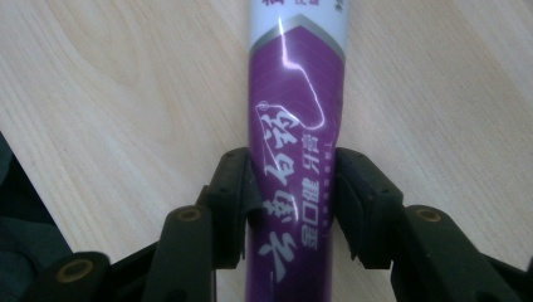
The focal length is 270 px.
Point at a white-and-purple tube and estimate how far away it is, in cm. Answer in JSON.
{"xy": [298, 27], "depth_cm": 8.3}
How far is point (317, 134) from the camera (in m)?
0.082
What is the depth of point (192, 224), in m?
0.062
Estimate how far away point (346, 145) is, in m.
0.116
